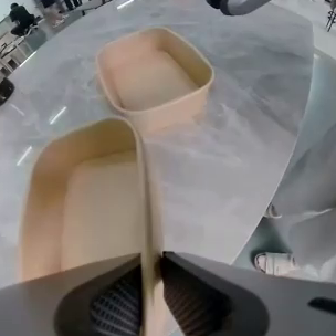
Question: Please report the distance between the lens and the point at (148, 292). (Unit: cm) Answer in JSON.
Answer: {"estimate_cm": 8}

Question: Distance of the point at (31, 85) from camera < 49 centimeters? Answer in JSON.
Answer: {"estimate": true}

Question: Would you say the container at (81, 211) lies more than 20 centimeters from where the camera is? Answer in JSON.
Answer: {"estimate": false}

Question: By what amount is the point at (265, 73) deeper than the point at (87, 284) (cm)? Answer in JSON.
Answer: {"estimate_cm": 16}

